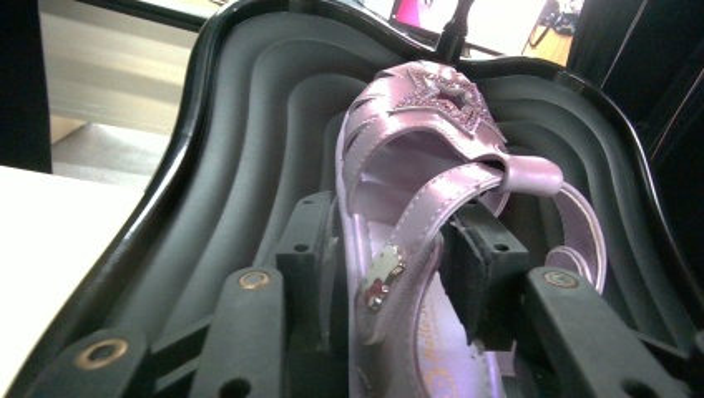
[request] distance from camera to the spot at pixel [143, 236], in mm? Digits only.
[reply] 129
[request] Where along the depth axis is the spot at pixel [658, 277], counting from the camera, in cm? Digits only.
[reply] 18.7
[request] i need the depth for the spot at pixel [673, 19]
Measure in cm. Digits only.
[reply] 98.9
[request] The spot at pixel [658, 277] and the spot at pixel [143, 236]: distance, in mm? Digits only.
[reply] 243
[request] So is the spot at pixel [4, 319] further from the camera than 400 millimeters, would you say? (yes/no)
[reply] no
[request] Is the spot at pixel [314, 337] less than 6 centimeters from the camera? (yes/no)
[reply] no
